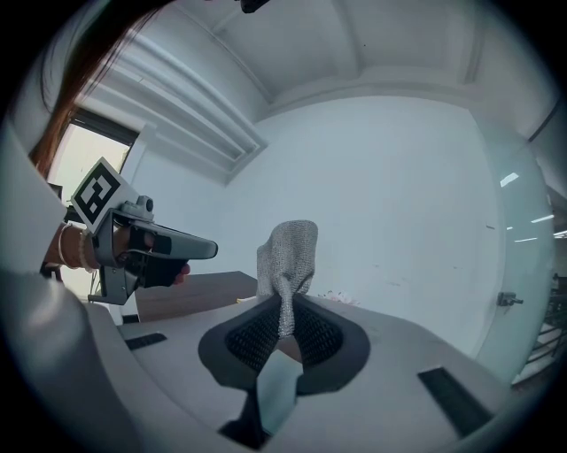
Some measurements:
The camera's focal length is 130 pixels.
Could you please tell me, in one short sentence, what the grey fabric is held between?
The grey fabric is held between the two black jaws of the gripper.
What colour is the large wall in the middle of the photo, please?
White
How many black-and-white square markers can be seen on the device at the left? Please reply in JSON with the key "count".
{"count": 1}
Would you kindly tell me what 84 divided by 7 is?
12
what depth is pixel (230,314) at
approximately 67 millimeters
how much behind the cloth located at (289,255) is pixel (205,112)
approximately 775 millimeters
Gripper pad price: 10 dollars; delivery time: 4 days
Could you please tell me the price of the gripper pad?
10 dollars
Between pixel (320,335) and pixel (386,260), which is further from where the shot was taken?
pixel (386,260)
